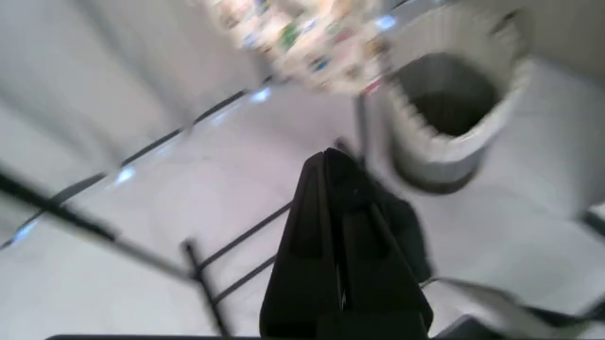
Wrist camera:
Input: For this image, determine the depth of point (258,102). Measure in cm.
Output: Depth: 152.6 centimetres.
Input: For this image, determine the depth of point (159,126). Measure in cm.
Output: Depth: 147.2 centimetres.
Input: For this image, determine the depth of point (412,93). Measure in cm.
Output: Depth: 111.5 centimetres.
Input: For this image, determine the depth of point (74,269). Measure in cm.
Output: Depth: 121.0 centimetres.
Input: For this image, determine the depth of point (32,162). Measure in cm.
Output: Depth: 127.2 centimetres.
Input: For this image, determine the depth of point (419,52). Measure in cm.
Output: Depth: 101.1 centimetres.
